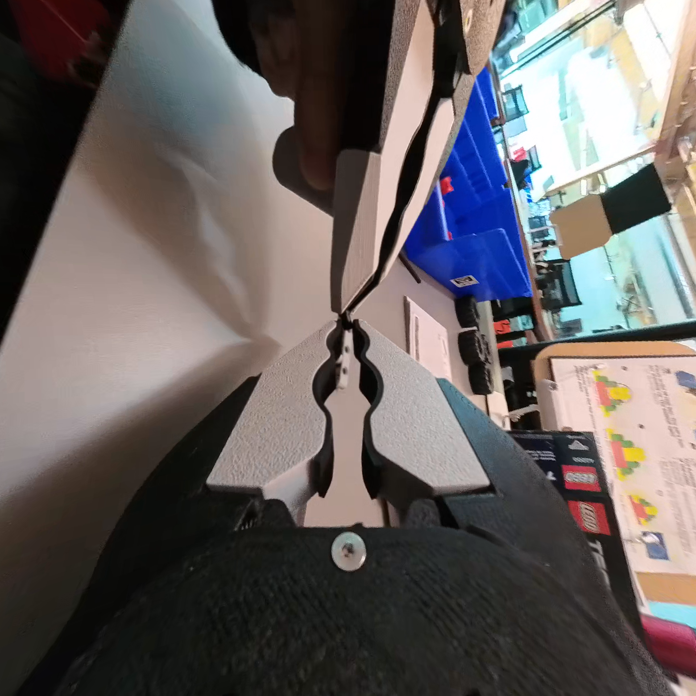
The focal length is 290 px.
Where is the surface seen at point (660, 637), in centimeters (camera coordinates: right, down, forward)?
(43.9, 40.7, 41.0)

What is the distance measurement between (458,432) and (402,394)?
1.9cm

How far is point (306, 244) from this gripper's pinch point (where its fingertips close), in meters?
0.083

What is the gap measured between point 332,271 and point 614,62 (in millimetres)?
7280

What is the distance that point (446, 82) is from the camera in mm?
120

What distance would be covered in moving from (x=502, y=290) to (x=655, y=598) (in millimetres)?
439

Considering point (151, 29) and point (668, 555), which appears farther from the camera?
point (668, 555)

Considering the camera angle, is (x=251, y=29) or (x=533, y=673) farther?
(x=251, y=29)

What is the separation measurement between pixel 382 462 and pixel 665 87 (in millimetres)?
7527

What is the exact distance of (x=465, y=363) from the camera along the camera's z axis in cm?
46.0

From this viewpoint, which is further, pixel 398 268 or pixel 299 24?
pixel 398 268

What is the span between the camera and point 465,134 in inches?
16.01

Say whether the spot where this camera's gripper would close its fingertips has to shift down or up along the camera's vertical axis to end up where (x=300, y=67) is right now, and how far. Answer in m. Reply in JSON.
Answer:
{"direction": "up", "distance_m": 0.088}

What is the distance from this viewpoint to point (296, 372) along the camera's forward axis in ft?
0.317

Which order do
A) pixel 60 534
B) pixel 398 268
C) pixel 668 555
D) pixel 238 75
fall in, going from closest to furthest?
pixel 60 534 < pixel 238 75 < pixel 398 268 < pixel 668 555

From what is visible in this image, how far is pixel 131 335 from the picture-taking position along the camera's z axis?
0.111 m

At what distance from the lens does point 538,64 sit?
4423mm

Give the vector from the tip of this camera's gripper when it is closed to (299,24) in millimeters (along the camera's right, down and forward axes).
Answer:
(-17, -98, -51)

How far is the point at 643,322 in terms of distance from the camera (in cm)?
494.4

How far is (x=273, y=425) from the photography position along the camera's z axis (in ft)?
0.254

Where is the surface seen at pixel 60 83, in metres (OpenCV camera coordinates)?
(-0.113, -0.104, 0.115)

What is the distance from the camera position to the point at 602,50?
4.400 meters

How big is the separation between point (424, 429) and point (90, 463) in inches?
4.20

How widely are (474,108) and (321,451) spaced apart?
47.9 cm

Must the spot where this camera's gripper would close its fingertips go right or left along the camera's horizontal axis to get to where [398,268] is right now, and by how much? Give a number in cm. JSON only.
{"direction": "right", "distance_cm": 5.6}

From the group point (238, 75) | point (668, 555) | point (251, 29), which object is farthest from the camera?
point (668, 555)

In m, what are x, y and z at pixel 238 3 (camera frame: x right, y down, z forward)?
(-0.048, -0.149, 0.127)
